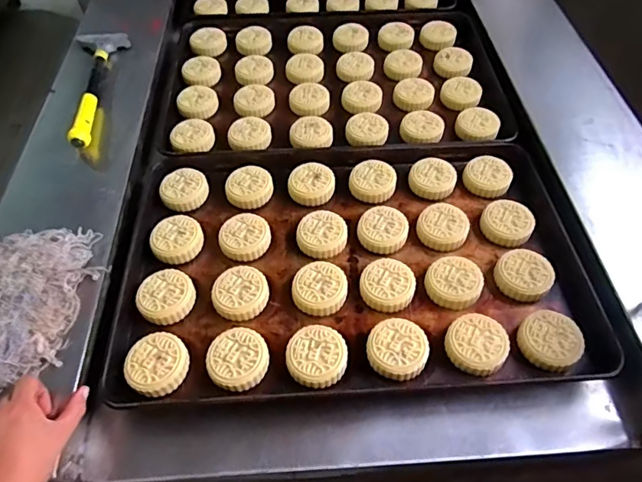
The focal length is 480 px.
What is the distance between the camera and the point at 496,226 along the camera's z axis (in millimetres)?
680

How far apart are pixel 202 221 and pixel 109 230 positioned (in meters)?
0.128

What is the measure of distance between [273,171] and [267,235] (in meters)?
0.126

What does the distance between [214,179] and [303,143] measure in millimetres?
158

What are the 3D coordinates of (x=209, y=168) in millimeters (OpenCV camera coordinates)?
(-177, -115, 761)

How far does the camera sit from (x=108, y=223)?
667 millimetres

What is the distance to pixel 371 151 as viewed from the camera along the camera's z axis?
768 mm

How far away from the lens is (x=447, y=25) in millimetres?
968

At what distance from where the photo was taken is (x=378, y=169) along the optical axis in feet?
2.439

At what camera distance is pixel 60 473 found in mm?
500

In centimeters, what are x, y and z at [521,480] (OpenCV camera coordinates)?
(47.1, 56.1, 112.0)

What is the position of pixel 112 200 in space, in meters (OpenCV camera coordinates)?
(-0.299, -0.058, 0.688)

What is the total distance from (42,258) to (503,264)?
22.97 inches

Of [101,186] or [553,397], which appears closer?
[553,397]

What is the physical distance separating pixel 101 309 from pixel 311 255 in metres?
0.282

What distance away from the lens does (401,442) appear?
552 millimetres

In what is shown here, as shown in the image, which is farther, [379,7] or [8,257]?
[379,7]

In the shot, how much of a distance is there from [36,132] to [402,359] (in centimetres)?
69.9

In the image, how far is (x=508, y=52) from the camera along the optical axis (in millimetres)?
948

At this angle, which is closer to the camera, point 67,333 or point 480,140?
point 67,333

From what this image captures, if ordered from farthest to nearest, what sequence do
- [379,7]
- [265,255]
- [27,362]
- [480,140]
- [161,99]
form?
[379,7]
[161,99]
[480,140]
[265,255]
[27,362]

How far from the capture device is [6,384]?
0.523 meters

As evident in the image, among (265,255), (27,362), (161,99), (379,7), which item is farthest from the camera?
(379,7)
